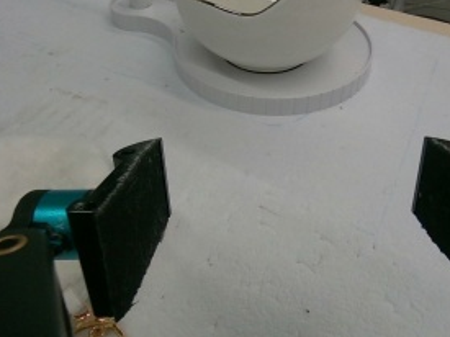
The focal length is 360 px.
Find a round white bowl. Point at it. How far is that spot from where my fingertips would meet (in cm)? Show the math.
Where the fingertips would meet: pixel (290, 207), depth ≈ 11.2 cm
Round white bowl: pixel (267, 25), depth ≈ 21.5 cm
Forward = object depth - fingertip depth = 21.5 - 11.2 = 10.3 cm
Right of the fingertips ≈ -0.6 cm
Down from the fingertips ≈ -10.3 cm
Total distance = sqrt(forward^2 + right^2 + down^2) = sqrt(10.3^2 + (-0.6)^2 + (-10.3)^2) = 14.6 cm
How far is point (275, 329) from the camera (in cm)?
16.1
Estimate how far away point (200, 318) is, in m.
0.164
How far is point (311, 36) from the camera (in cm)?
22.9
